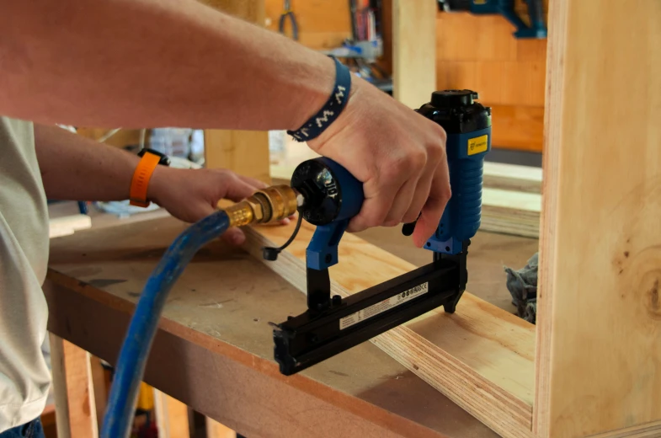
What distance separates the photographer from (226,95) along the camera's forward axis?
582 millimetres

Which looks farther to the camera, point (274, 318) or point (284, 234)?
point (284, 234)

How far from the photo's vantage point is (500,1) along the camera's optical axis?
2271 millimetres

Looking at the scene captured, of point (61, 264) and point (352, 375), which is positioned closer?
point (352, 375)

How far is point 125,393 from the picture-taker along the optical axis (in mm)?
522

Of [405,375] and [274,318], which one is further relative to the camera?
[274,318]

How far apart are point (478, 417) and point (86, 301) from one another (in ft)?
2.44

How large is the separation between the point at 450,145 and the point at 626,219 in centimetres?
25

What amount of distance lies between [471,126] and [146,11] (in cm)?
47

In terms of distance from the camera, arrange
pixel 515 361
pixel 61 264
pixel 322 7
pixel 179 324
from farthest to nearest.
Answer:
1. pixel 322 7
2. pixel 61 264
3. pixel 179 324
4. pixel 515 361

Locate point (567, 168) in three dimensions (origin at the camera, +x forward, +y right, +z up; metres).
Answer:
(0.64, 0.23, 0.05)

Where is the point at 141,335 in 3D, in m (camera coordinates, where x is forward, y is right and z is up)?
(0.52, -0.15, -0.09)

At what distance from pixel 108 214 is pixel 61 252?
0.85 meters

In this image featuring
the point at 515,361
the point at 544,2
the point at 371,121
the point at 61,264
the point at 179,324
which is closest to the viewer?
the point at 371,121

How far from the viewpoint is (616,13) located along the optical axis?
24.4 inches

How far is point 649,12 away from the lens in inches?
25.0

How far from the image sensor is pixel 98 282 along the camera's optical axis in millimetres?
1176

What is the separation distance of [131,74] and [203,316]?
0.57m

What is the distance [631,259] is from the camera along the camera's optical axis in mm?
698

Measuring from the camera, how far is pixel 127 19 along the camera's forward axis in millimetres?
517

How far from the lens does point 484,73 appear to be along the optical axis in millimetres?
2561

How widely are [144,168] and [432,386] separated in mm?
750

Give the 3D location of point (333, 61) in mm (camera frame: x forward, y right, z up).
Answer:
(665, 3, 158)
